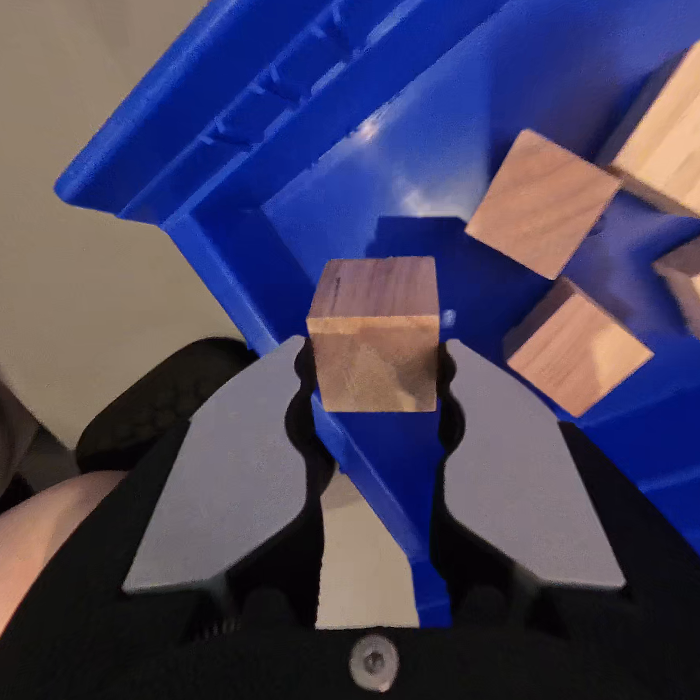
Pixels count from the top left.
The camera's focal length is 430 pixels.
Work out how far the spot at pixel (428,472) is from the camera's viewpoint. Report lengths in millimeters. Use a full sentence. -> Along the camera's viewing axis, the spot at pixel (428,472) is 241 millimeters out.
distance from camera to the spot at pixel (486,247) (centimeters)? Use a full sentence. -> The camera is separated from the spot at pixel (486,247) by 19.7 centimeters.
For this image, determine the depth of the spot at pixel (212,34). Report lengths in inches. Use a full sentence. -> Seen from the camera, the spot at pixel (212,34) lies at a depth of 4.2 inches.
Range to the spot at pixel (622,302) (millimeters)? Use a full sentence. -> Seen from the camera, the spot at pixel (622,302) lies at a depth of 187 millimeters.
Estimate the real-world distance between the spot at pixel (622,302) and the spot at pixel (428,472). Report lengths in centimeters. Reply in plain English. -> Straight-line distance, the spot at pixel (622,302) to the spot at pixel (428,472): 13.3 centimeters.
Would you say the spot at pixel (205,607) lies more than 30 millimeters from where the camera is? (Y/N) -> Y.
